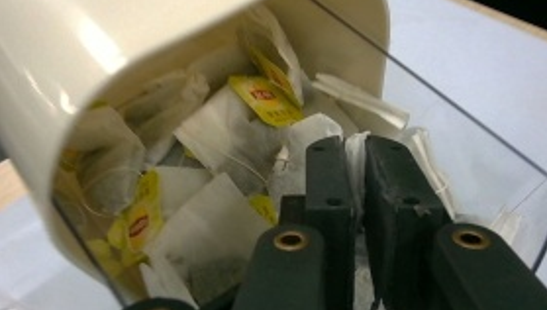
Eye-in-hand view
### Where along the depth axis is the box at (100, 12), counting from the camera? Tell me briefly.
Approximately 4.3 inches.

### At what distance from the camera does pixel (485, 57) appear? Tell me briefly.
Somewhere near 15.4 inches.

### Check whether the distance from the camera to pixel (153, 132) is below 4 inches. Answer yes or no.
No.

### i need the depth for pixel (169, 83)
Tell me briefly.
It's roughly 7.4 inches from the lens.

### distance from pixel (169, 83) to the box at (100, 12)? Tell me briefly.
Roughly 3.1 inches in a straight line.

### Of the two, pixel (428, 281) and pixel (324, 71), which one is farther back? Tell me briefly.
Pixel (324, 71) is farther.

